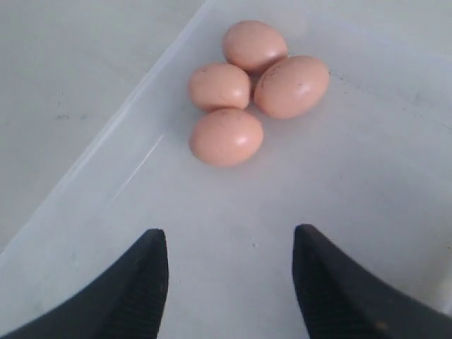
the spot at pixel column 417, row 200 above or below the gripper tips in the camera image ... above
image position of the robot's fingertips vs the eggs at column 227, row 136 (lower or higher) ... lower
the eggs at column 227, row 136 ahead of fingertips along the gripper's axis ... 13.9 cm
